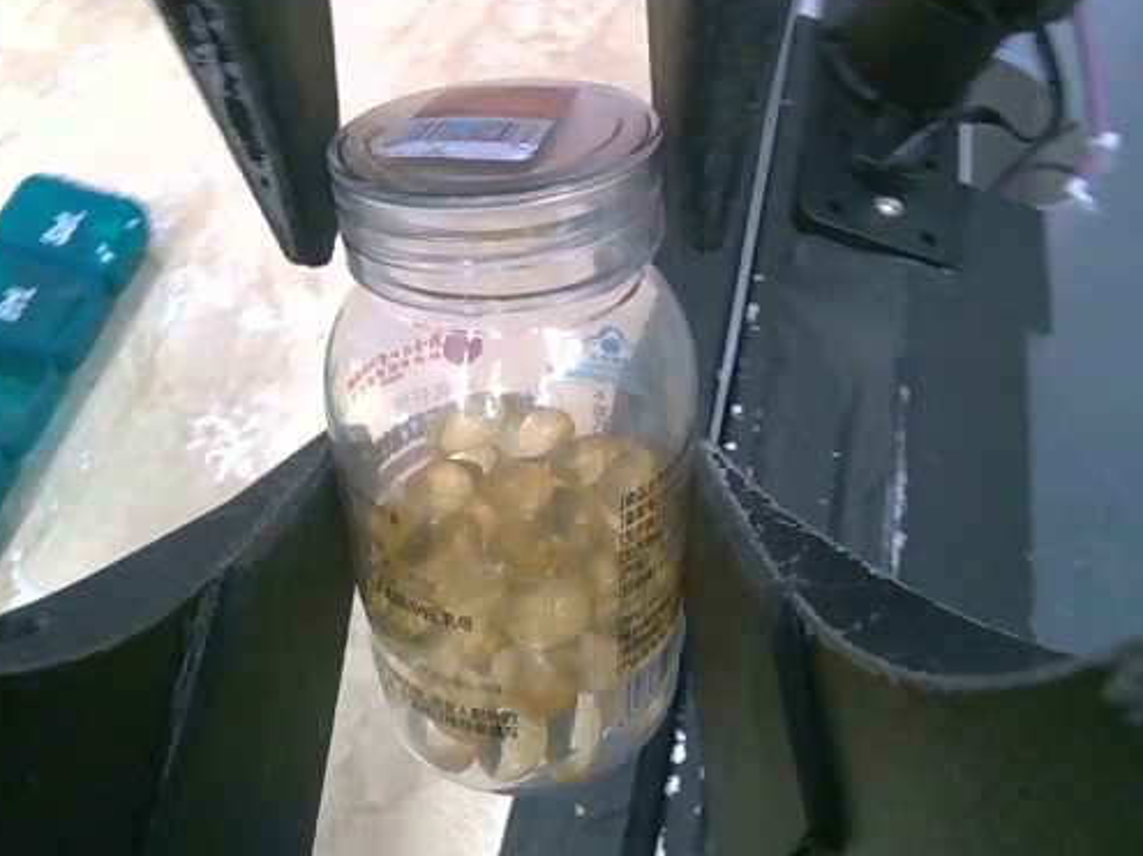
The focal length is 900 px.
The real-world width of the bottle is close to 47 millimeters.
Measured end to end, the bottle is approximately 100 millimeters.
